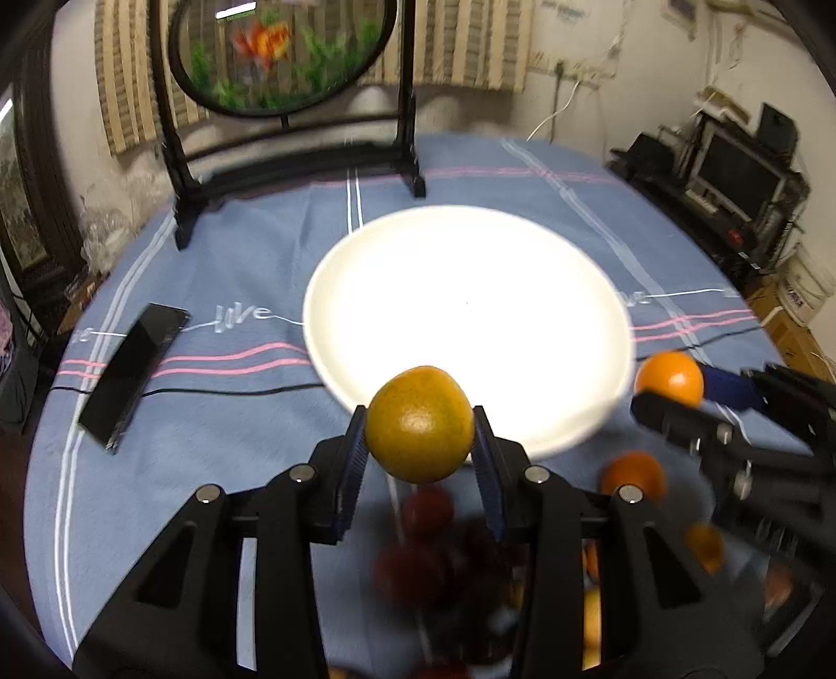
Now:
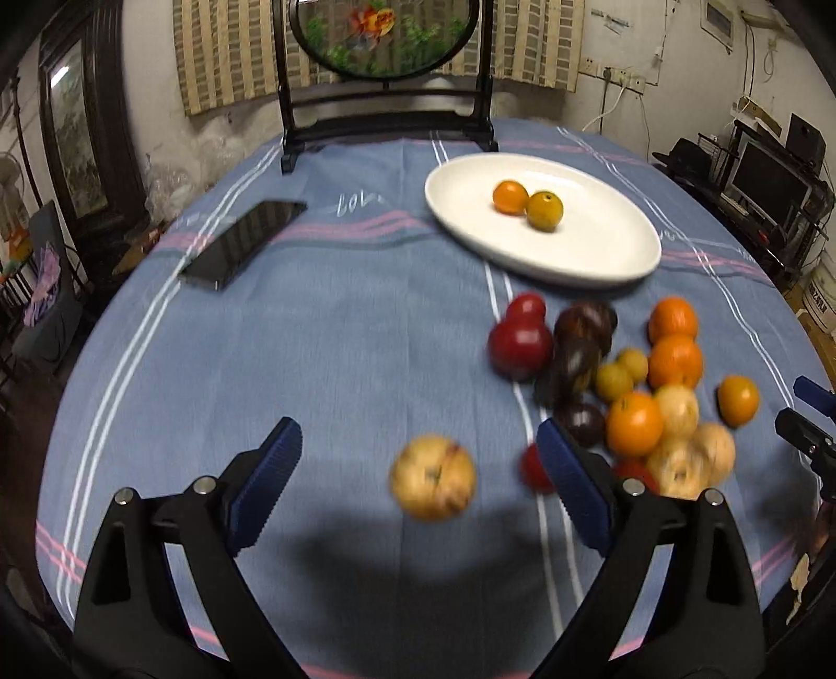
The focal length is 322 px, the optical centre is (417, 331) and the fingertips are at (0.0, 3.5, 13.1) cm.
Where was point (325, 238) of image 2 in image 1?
[200, 379]
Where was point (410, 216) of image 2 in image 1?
[290, 343]
